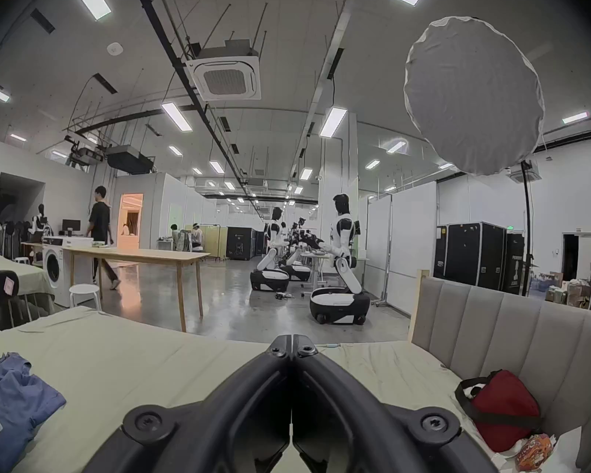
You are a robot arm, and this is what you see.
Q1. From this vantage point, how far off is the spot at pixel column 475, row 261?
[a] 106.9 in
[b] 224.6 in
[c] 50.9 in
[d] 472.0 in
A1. [a]

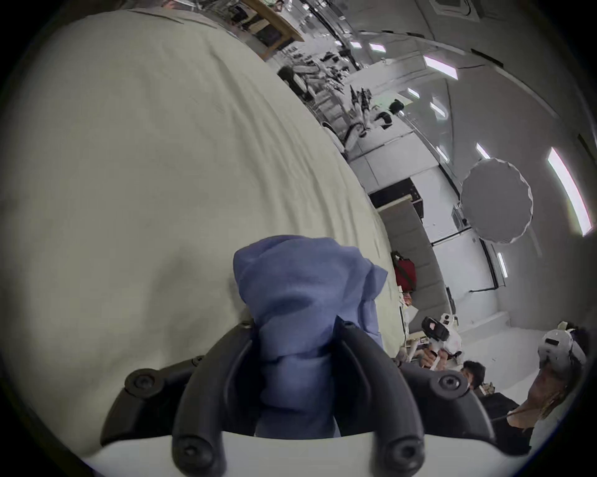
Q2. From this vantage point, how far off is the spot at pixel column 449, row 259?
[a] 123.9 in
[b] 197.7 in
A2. [b]

